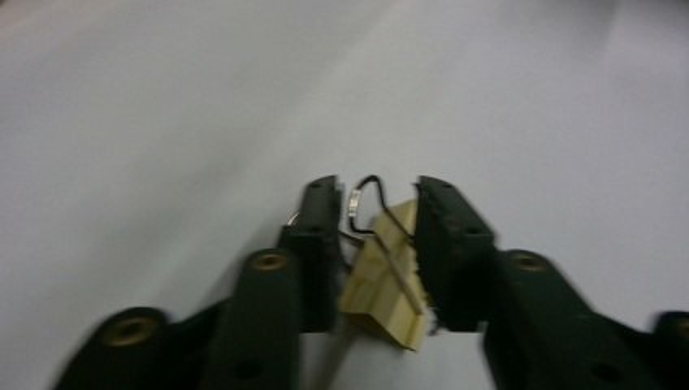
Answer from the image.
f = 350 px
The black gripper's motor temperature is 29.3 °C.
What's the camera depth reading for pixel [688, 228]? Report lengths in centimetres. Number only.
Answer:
17.1
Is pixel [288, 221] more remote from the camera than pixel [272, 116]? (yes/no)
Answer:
No.
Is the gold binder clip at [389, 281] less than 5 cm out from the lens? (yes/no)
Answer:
No.
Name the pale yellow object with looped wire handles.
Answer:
It is a binder clip.
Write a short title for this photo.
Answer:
Gripper holding a binder clip
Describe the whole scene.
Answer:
Two black gripper fingers reach in from the bottom of the view and close around a small yellowish clip with metal wire handles. The surface behind them is plain and pale grey-white, with soft shadows.
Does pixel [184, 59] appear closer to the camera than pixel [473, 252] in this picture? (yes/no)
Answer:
No.
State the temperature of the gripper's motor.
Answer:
The gripper's motor temperature is 29.3 °C.
